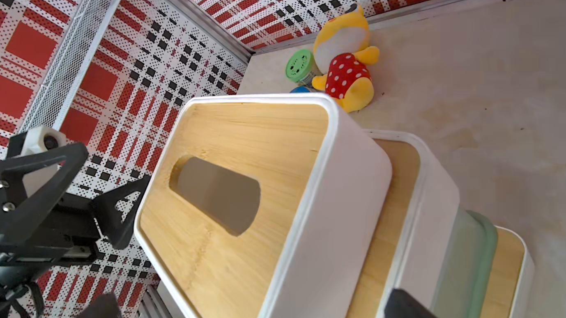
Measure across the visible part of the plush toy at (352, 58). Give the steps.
Real size ≈ 11.9 cm
Edge pixels: (314, 57), (378, 59)
Size in pixels = √((378 − 314)² + (59 − 57)²) = 64 px
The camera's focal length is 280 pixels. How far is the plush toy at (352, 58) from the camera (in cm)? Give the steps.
Depth = focal length × real size ÷ size in pixels = 280 × 11.9 ÷ 64 = 52.1 cm
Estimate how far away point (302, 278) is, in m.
0.117
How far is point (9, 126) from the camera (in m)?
0.602
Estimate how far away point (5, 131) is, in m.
0.599
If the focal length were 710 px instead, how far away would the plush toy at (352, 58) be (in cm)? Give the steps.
Depth = focal length × real size ÷ size in pixels = 710 × 11.9 ÷ 64 = 132.0 cm
